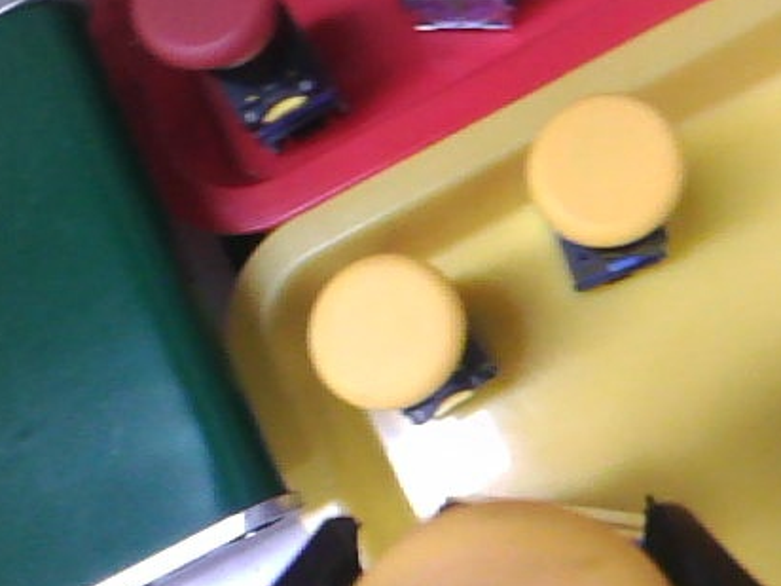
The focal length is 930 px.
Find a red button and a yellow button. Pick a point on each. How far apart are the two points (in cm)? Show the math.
Red button: at (205, 10), depth ≈ 23.9 cm
Yellow button: at (605, 162), depth ≈ 22.4 cm
Offset in the image plane ≈ 10.9 cm
Depth offset = 23.9 − 22.4 = 1.5 cm
Total distance = √(offset in the image plane² + depth offset²) = √(10.9² + 1.5²) = 11.0 cm
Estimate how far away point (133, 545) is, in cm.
23.3
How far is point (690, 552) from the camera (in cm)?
9.9
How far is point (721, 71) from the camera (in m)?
0.282
